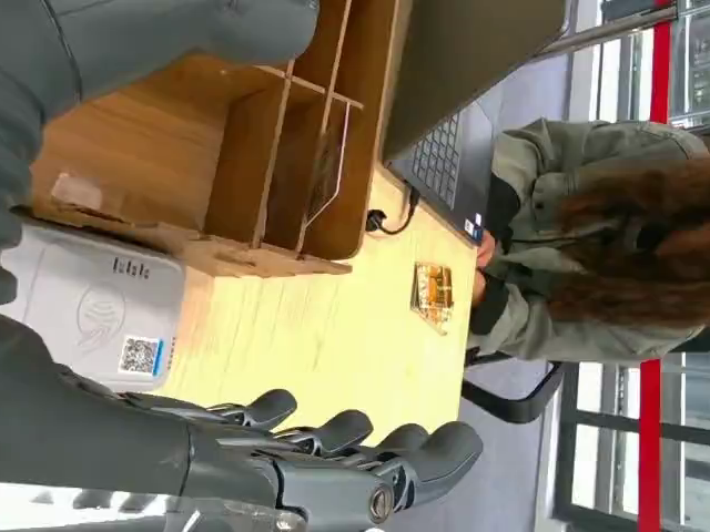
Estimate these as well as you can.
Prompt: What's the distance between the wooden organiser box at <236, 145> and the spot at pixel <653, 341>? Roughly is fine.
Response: 32 inches.

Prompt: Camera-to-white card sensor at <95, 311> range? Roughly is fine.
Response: 10 inches.

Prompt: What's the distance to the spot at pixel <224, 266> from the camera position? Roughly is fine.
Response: 12 inches.

